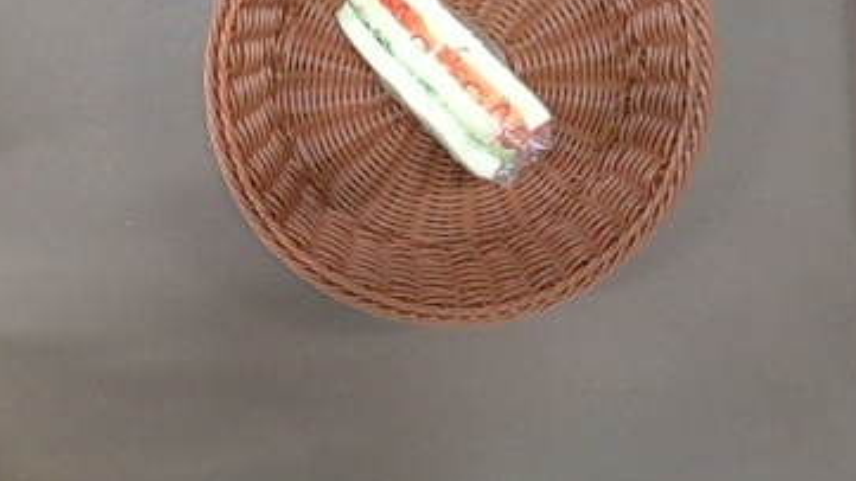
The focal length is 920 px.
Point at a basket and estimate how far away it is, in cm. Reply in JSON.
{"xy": [304, 169], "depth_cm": 58.7}
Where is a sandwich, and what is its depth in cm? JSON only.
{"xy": [444, 69], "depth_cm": 48.7}
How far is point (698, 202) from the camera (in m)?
0.603
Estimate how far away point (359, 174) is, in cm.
58.9
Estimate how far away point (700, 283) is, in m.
0.619
